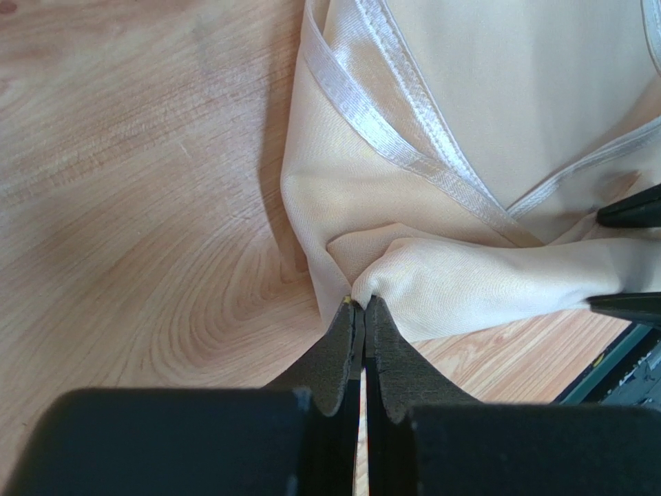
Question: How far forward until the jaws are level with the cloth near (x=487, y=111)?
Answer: 8.7cm

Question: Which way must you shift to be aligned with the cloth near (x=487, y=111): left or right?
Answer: right

